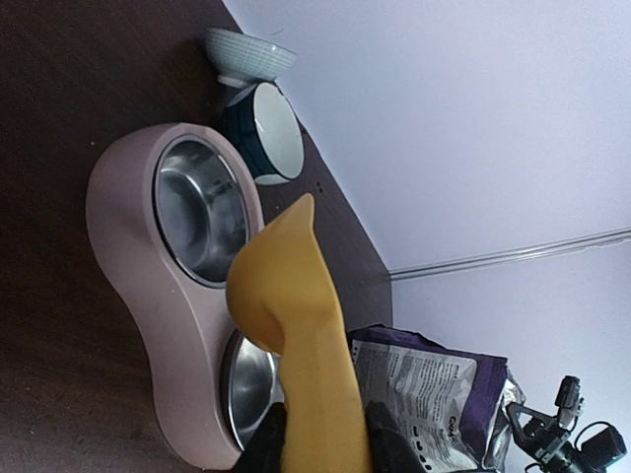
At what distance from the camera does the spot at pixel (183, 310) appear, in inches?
7.9 inches.
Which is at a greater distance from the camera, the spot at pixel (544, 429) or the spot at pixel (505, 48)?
The spot at pixel (505, 48).
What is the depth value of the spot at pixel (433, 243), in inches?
38.5 inches.
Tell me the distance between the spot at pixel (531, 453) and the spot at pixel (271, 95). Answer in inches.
23.6 inches.
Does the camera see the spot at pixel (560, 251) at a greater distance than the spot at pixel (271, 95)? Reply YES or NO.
YES.
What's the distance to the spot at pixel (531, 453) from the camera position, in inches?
14.1 inches.
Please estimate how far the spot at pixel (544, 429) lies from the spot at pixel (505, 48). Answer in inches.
24.4 inches.
